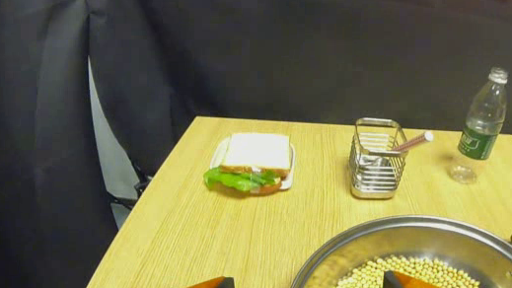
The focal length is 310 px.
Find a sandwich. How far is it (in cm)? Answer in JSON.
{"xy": [254, 167], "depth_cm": 44.0}
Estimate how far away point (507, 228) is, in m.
0.39
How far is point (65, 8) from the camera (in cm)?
51.5
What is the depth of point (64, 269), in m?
0.57
